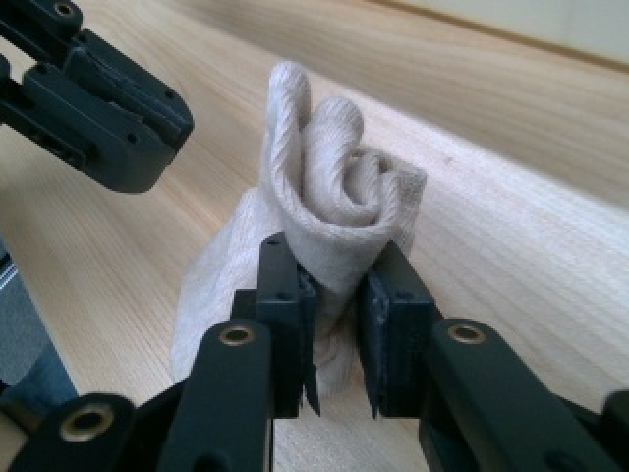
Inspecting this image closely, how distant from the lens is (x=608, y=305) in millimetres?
119

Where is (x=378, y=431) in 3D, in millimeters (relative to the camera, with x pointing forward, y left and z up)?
(124, -18, -57)

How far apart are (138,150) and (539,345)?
0.12m

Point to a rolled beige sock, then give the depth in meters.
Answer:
[325,209], 0.079 meters

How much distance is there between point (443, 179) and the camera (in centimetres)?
15.1

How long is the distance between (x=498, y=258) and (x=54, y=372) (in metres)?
0.28

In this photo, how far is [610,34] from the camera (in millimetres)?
135

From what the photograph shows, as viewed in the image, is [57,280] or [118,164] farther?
[57,280]

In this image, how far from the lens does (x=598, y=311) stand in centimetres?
11.9

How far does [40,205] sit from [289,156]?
0.688 ft

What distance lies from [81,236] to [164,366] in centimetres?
9.0

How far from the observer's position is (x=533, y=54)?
0.521 feet

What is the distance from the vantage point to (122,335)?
0.561ft

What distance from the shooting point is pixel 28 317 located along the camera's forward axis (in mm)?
1129

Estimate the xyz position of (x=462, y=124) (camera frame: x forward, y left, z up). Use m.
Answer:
(0.157, -0.053, 0.040)

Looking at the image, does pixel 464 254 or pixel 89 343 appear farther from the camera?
pixel 89 343

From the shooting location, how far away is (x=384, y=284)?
77 mm
